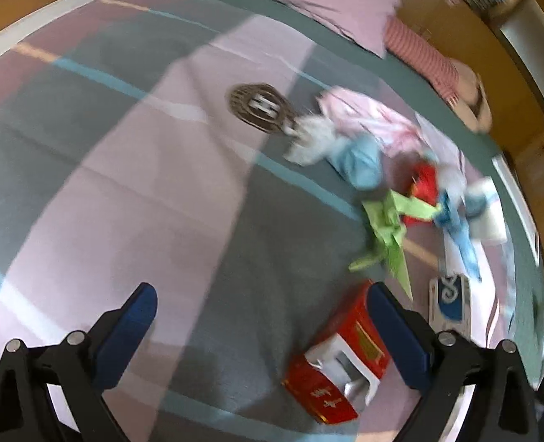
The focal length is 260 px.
How far does the point at x=226, y=342 sit from the point at x=172, y=343? Use centimeters. Say it as you would aloud.
Answer:
three centimetres
Guess how far the point at x=210, y=292 is from the lens. Use centimeters. Say it as you would aloud.
Answer:
sixteen centimetres
How far away does the point at x=172, y=343 sit from the point where this was shot? Use centimeters. Say it as you would aloud.
Answer:
thirteen centimetres
How far away from the viewer does the point at x=226, y=342 sit? Use centimeters. Say it as you would aloud.
Answer:
fifteen centimetres
Of the point at x=182, y=146 and the point at x=334, y=330, which sits deeper in the scene?
Answer:
the point at x=182, y=146
i need the depth for the point at x=404, y=120
Use centimeters. Say it as you would aloud.
Answer:
twenty-seven centimetres
